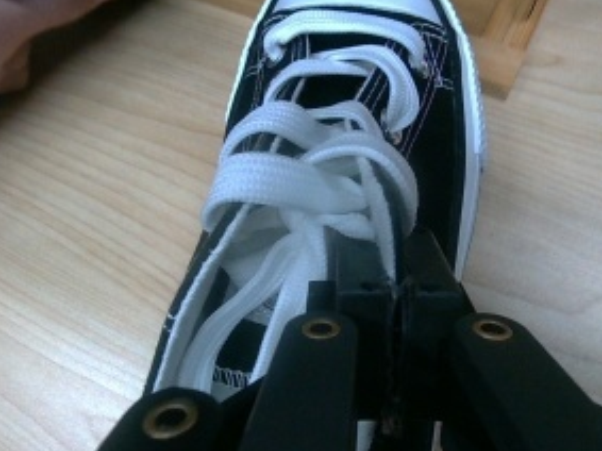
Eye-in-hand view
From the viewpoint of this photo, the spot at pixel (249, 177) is 98mm away.
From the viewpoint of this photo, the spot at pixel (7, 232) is 216mm away.
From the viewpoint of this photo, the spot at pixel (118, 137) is 225mm away.
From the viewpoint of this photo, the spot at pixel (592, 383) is 153mm away.
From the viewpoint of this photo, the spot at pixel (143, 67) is 239mm away.
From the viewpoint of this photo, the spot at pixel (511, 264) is 173mm away.
